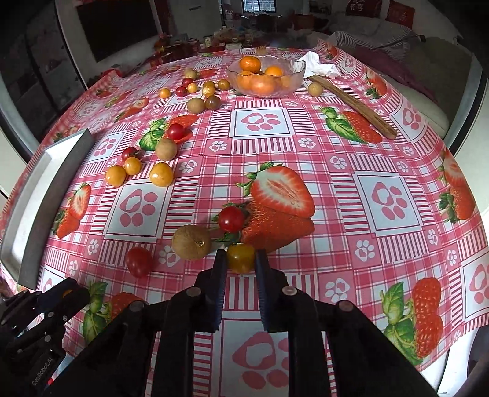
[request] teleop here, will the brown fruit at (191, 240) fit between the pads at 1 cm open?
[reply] no
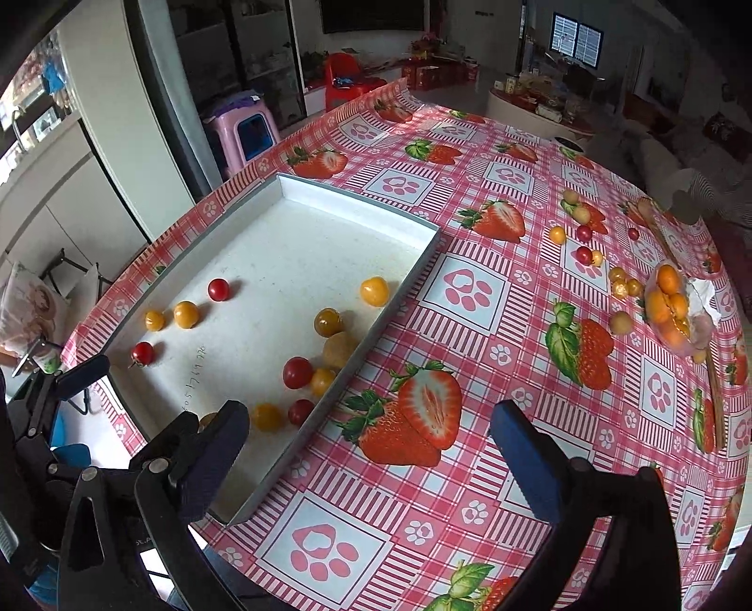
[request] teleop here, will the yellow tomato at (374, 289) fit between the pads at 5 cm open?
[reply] yes
